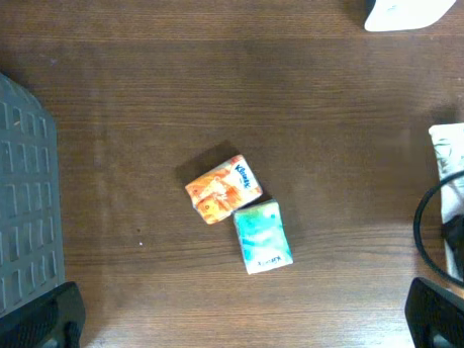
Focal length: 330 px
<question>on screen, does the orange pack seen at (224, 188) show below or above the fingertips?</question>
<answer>Above</answer>
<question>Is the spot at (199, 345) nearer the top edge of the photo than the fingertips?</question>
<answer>No</answer>
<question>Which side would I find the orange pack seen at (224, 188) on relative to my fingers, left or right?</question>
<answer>Left</answer>
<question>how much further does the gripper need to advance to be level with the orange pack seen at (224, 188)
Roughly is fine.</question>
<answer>0.26 metres</answer>
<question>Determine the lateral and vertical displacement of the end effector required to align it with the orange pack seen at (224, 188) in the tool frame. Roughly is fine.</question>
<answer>0.03 metres left / 0.10 metres down</answer>
